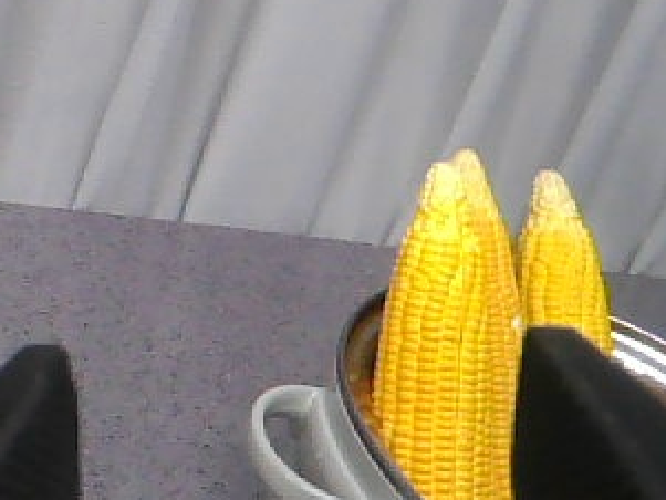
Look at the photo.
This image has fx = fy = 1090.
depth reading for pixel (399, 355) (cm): 44.8
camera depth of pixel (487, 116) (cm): 87.0
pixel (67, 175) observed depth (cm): 76.9
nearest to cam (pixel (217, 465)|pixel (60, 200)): pixel (217, 465)
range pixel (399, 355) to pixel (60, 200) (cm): 40.1
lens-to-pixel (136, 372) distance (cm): 63.5
